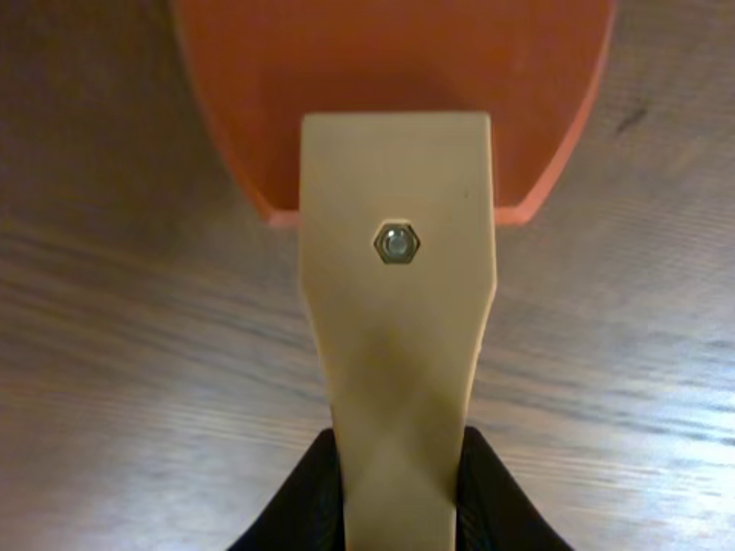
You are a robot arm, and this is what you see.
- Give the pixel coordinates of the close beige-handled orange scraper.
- 395,308
